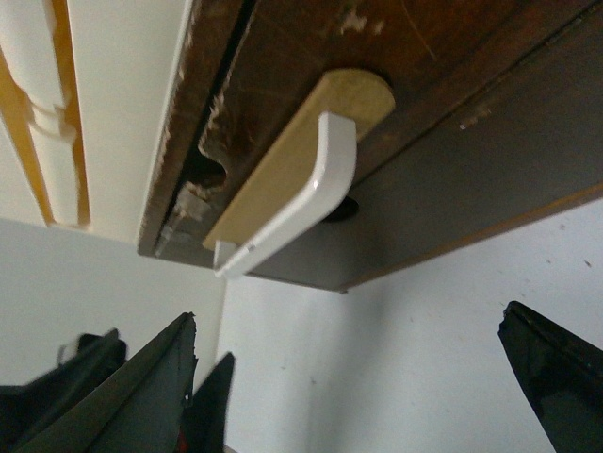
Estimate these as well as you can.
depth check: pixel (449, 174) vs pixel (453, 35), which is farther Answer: pixel (449, 174)
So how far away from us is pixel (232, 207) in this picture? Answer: 0.215 m
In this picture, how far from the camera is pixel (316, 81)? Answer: 0.125 m
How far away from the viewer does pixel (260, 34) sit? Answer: 0.109 m
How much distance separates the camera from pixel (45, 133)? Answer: 0.177 m
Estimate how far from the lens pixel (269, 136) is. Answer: 0.155 m
